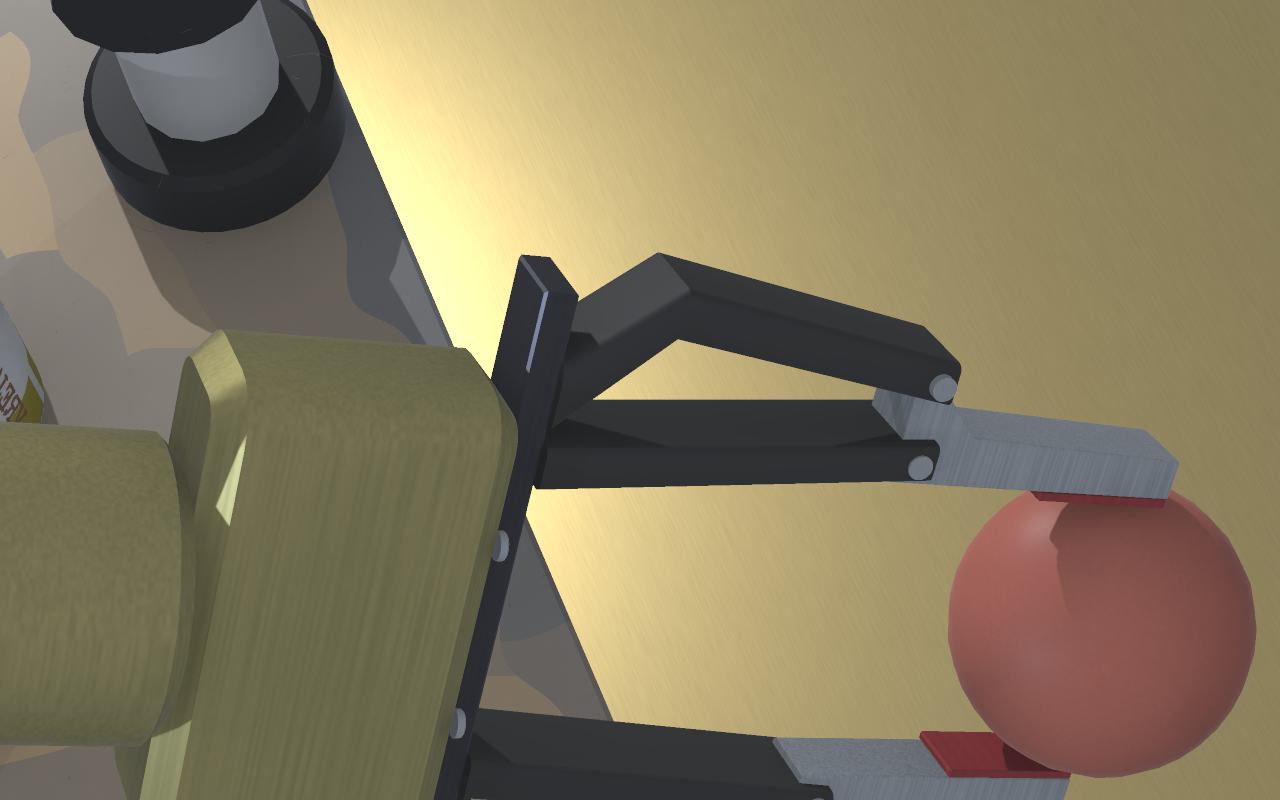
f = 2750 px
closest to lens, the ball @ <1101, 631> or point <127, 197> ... The ball @ <1101, 631>.
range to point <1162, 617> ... 49 cm.
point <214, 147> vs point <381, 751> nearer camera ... Point <381, 751>.
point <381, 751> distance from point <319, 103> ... 58 cm.
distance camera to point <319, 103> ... 100 cm.
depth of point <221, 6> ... 91 cm.
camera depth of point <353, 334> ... 99 cm.
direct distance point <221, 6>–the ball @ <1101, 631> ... 51 cm.
